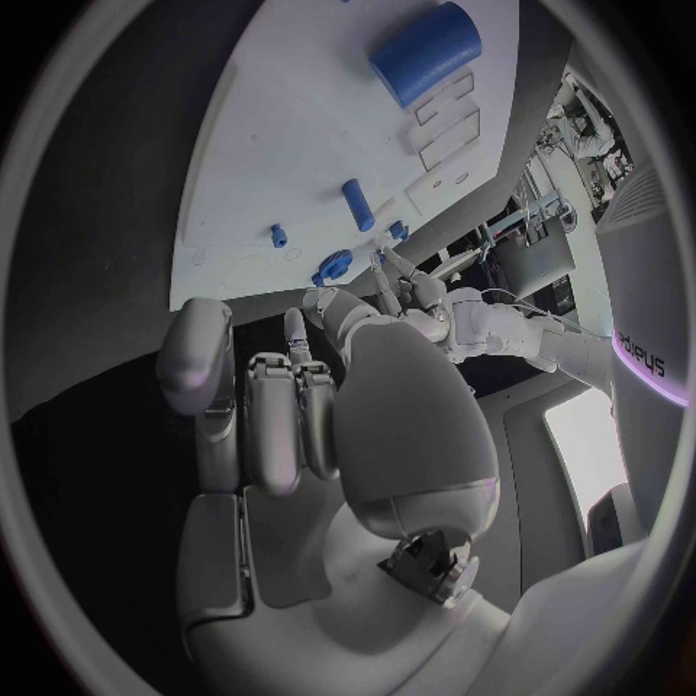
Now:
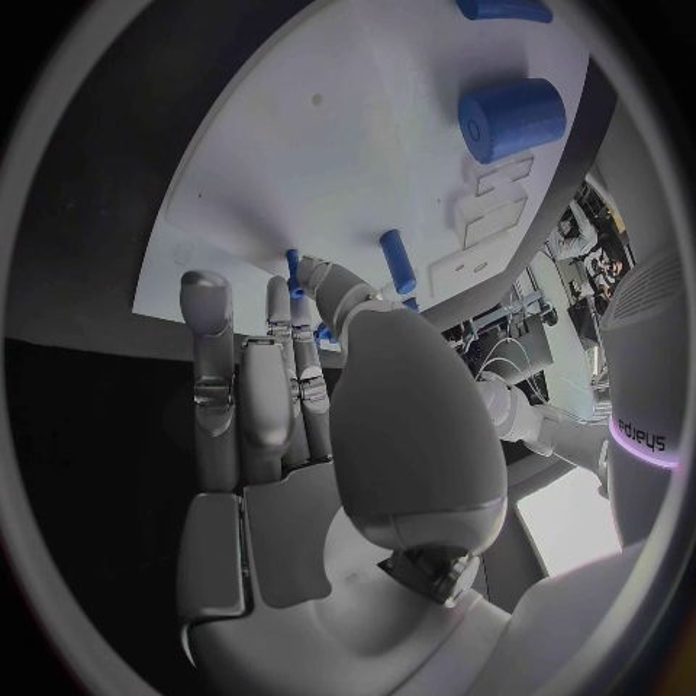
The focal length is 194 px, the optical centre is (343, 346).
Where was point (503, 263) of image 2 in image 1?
[492, 168]
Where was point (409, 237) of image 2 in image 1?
[370, 178]
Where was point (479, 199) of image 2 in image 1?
[424, 127]
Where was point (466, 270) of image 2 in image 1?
[446, 184]
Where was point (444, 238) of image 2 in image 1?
[410, 164]
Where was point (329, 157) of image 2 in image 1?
[277, 161]
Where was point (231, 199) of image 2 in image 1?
[222, 216]
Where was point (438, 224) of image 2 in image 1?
[397, 156]
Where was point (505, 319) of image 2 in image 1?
[522, 222]
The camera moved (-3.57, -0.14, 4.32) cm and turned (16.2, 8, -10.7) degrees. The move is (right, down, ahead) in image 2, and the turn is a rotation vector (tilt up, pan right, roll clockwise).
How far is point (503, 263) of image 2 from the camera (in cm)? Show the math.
Same point in image 1: (492, 168)
Lens distortion: too large to triangulate
Depth by eye: about 26.4 cm
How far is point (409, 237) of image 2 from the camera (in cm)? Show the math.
Same point in image 1: (370, 178)
Lens distortion: too large to triangulate
Depth by eye: about 14.7 cm
